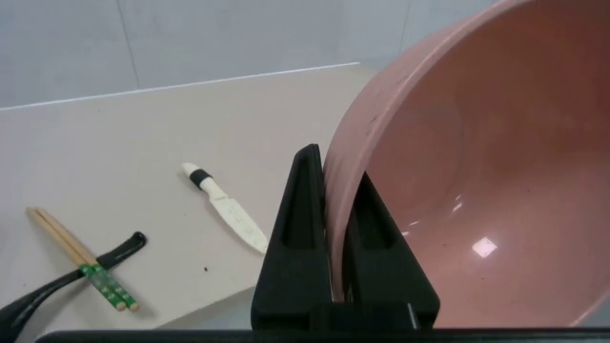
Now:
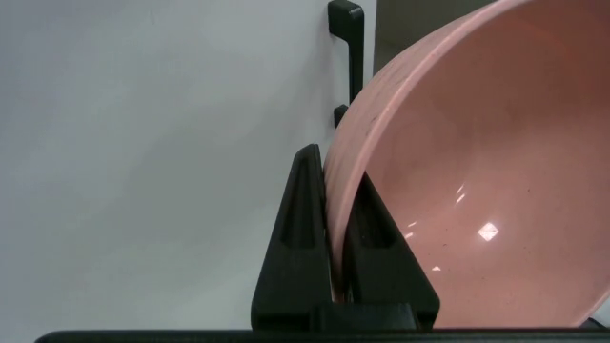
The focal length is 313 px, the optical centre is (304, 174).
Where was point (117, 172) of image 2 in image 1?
out of view
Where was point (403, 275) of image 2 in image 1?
on the gripper
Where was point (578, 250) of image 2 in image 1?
out of view
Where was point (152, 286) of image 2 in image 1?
out of view
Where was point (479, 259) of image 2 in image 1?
out of view
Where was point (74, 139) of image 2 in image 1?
out of view
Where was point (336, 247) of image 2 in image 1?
on the gripper
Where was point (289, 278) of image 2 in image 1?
on the gripper
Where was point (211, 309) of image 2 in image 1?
out of view
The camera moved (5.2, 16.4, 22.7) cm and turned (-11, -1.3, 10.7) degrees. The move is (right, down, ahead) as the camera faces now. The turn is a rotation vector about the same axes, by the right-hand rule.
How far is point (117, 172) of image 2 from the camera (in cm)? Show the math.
Match in image 1: out of view, so can't triangulate
Depth by eye ≈ 18.0 cm
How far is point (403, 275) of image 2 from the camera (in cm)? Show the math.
Match in image 1: it moves with the camera, so can't triangulate
Depth by eye ≈ 7.0 cm
